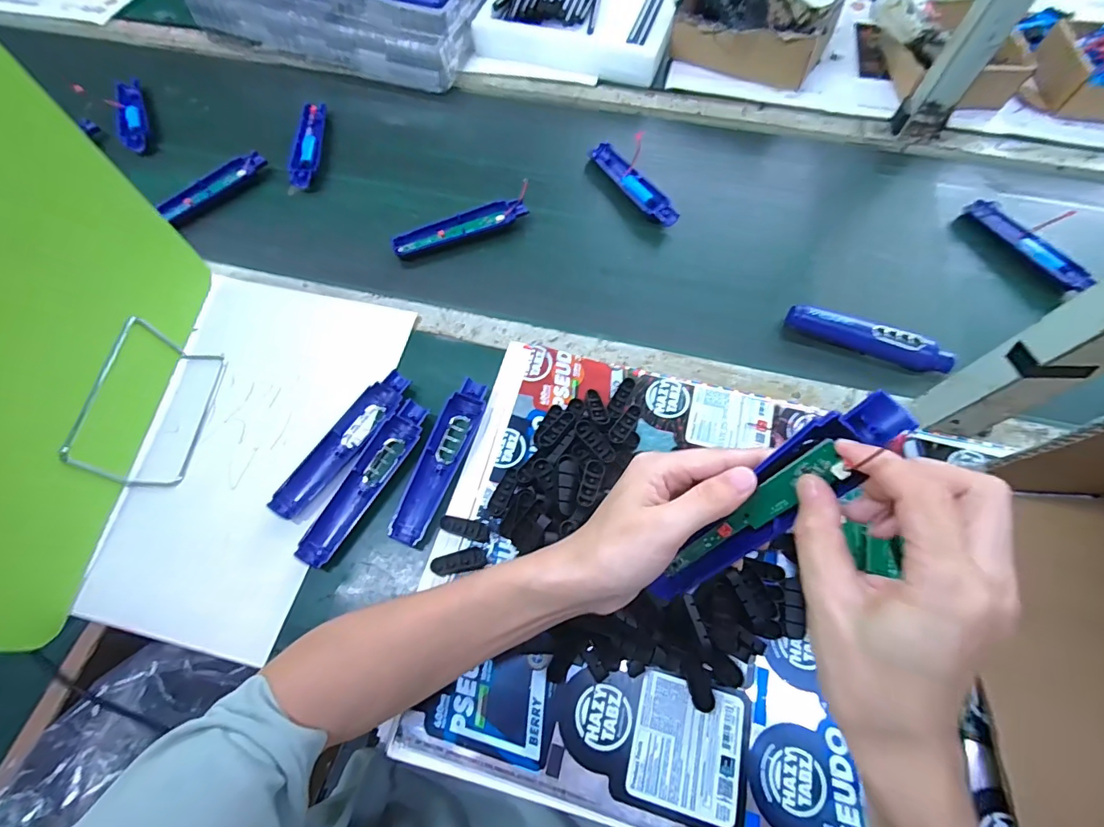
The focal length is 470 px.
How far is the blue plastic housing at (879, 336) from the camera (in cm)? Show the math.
Edge pixels: (787, 311), (953, 366)
Physical size ≈ 19.0 cm
Size in the image = √((953 − 787)² + (366 − 311)²) = 175 px
Distance = focal length × physical size ÷ size in the image = 470 × 19.0 ÷ 175 = 51.0 cm
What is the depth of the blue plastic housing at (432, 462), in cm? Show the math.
Edge pixels: (475, 381), (402, 544)
Physical size ≈ 17.3 cm
Size in the image = √((475 − 402)² + (544 − 381)²) = 179 px
Distance = focal length × physical size ÷ size in the image = 470 × 17.3 ÷ 179 = 45.4 cm
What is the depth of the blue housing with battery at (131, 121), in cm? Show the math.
Edge pixels: (126, 82), (138, 154)
Physical size ≈ 10.8 cm
Size in the image = √((138 − 126)² + (154 − 82)²) = 73 px
Distance = focal length × physical size ÷ size in the image = 470 × 10.8 ÷ 73 = 69.5 cm
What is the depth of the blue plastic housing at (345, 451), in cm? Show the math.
Edge pixels: (402, 376), (278, 514)
Physical size ≈ 18.4 cm
Size in the image = √((402 − 278)² + (514 − 376)²) = 186 px
Distance = focal length × physical size ÷ size in the image = 470 × 18.4 ÷ 186 = 46.5 cm
